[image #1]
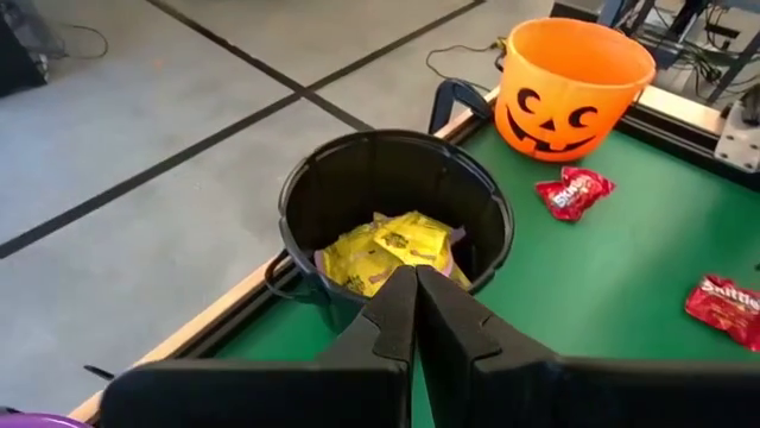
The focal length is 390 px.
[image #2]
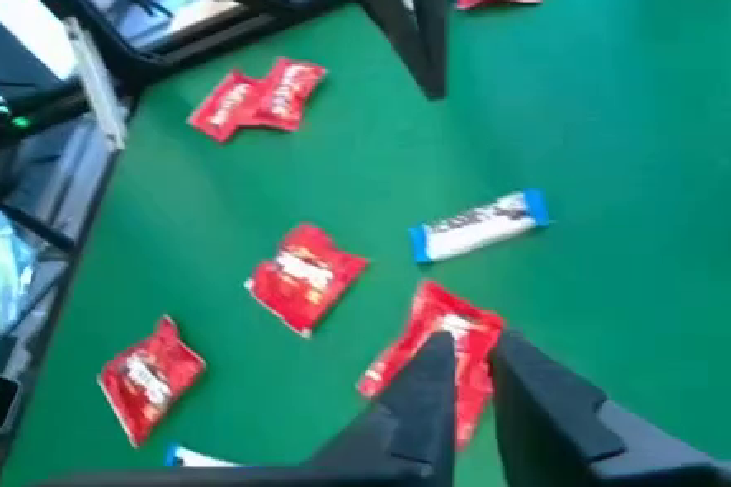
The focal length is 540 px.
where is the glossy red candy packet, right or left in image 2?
left
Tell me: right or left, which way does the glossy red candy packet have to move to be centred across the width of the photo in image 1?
left
